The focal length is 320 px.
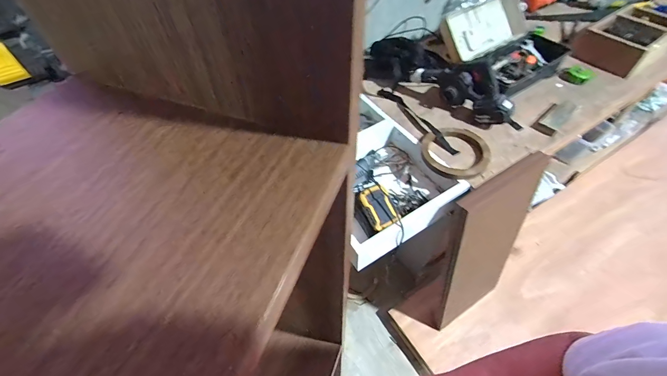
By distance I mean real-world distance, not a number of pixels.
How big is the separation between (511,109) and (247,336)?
1.061 m

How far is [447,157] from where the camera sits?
0.969 metres

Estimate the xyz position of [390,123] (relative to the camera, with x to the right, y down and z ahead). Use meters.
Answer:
(0.195, -0.220, 1.079)

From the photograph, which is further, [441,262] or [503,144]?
[441,262]

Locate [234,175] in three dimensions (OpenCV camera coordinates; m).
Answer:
(-0.062, -0.008, 0.198)

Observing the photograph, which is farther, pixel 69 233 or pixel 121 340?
pixel 69 233

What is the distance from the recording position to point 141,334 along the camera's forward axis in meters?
0.142

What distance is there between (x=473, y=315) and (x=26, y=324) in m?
1.522

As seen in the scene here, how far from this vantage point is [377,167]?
1041mm

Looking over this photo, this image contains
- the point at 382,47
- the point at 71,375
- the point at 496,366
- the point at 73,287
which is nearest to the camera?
the point at 71,375

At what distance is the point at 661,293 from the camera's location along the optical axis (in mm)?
1347

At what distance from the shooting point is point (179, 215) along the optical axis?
18.1cm

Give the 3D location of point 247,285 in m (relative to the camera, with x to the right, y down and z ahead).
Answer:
(-0.042, 0.048, 0.155)

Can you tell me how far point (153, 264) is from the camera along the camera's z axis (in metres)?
0.162

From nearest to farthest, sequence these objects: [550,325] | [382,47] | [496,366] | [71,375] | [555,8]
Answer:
[71,375]
[496,366]
[382,47]
[550,325]
[555,8]

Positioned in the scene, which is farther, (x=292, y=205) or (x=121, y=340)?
(x=292, y=205)

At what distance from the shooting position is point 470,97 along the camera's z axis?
3.386 ft

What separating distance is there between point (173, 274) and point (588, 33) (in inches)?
63.02

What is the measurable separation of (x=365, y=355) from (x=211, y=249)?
4.571ft

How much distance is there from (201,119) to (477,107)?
99.6 cm

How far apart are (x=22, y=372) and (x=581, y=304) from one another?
1825 millimetres

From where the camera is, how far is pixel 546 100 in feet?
3.639

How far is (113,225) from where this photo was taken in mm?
178
